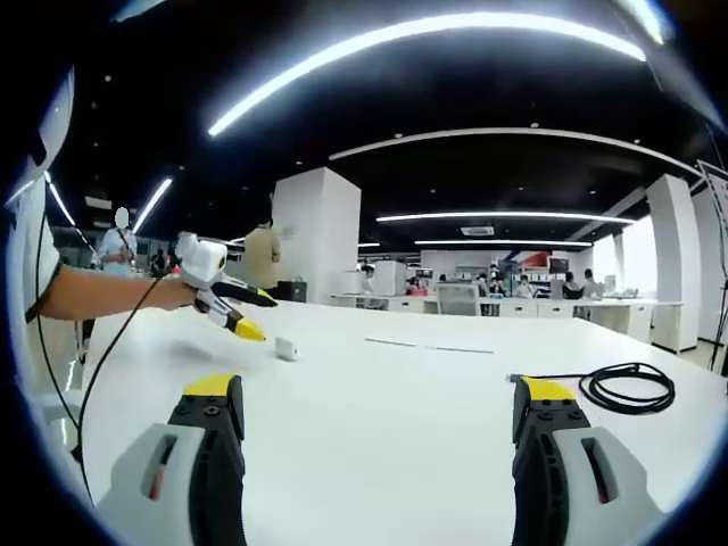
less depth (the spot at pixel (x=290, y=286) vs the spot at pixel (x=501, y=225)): the spot at pixel (x=290, y=286)
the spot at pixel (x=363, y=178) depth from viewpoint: 3.73 meters
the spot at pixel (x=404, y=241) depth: 5.30 meters
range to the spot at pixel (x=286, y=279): 3.26 meters
